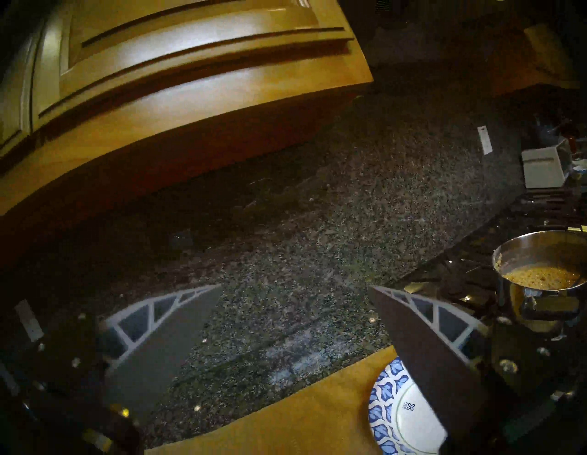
Could you check which is nearer to the camera, the spot at pixel <496, 229> or the bowl at <386, 399>?
Answer:
The bowl at <386, 399>
Now determine: the spot at pixel <399, 296> or the spot at pixel <101, 156>, which is farther from the camera?
Answer:
The spot at pixel <101, 156>
Let me know the depth of the spot at pixel <283, 165>.
Answer:
About 54.5 cm
The spot at pixel <443, 188> — depth?
Answer:
About 70.0 cm
Is the spot at pixel <310, 287> nearer than 83 cm to the camera or not? Return a boolean.
Answer:
True
From where this photo was taken, how far away is the spot at pixel <222, 329>?
Answer:
About 52.5 cm
